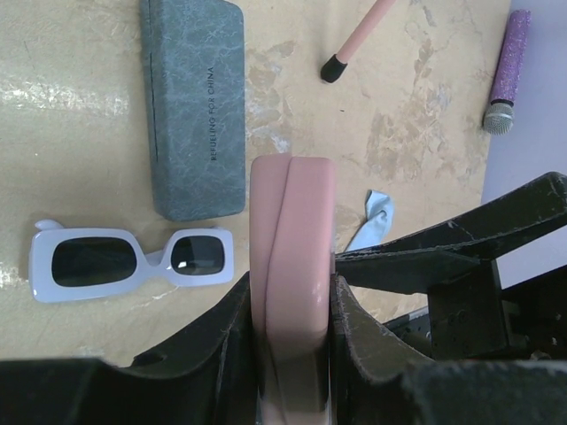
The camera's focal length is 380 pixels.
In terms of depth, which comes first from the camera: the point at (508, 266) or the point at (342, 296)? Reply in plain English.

The point at (342, 296) is nearer.

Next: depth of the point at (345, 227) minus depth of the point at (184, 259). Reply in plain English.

The gap is 6.4 in.

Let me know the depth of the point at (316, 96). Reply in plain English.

About 15.7 in.

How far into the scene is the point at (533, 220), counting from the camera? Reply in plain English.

I'd say 5.7 in.

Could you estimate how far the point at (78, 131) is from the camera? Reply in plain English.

It's about 10.4 in away.

